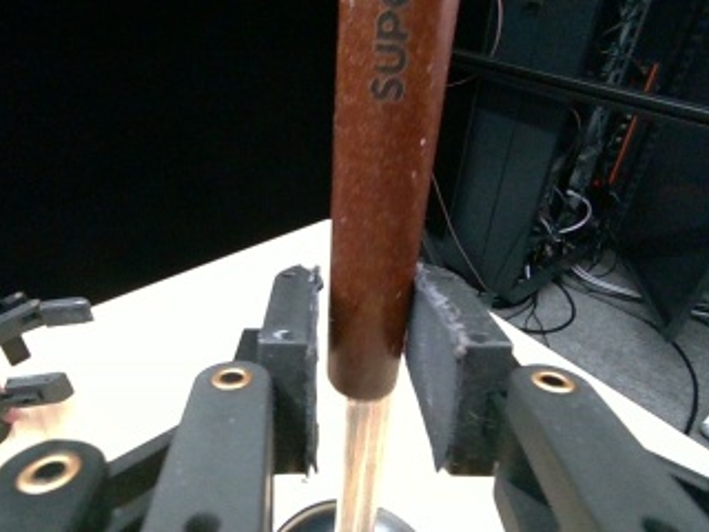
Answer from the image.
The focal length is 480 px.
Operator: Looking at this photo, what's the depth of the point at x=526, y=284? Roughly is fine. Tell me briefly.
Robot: Roughly 163cm from the viewpoint.
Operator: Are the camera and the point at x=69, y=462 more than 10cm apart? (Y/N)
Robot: N.
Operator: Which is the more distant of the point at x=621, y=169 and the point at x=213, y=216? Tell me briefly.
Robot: Probably the point at x=621, y=169.
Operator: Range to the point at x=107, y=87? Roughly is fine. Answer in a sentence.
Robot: Its depth is about 90cm.
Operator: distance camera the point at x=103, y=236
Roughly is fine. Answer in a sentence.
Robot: It's about 102cm away.
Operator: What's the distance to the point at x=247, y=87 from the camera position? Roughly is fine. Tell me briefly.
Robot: Around 111cm.
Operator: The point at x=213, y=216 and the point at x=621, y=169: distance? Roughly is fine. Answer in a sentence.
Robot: It comes to 139cm.
